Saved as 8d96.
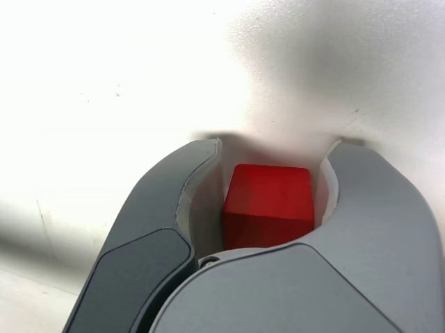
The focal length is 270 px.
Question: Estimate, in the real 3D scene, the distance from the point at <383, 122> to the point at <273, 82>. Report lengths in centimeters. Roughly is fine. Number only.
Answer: 5

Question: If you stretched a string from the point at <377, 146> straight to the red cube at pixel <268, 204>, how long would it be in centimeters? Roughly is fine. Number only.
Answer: 6

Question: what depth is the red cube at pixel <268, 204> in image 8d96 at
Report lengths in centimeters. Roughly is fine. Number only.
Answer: 12

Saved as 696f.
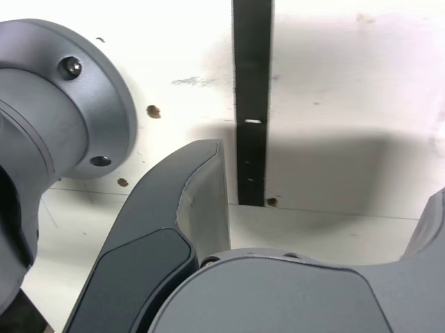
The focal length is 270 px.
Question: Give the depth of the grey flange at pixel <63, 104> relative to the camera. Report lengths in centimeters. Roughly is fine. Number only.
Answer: 15

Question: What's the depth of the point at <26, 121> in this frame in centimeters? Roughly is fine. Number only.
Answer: 13

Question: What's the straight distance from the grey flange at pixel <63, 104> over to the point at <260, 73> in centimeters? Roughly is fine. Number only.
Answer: 11

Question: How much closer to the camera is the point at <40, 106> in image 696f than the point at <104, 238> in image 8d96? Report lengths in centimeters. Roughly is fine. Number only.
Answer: 8

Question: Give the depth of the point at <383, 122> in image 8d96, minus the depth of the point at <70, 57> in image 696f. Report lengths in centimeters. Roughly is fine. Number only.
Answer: -2

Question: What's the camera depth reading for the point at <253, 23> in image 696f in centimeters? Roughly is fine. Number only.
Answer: 13

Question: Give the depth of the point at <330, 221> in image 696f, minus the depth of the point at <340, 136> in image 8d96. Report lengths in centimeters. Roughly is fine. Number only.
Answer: 7

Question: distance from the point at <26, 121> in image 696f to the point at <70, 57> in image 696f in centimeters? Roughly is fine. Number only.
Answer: 4

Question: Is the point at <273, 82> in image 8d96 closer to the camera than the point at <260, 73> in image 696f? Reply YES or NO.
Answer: YES

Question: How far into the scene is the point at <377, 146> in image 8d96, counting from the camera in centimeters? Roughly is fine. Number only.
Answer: 13

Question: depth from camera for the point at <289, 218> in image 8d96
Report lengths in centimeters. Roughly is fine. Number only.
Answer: 11

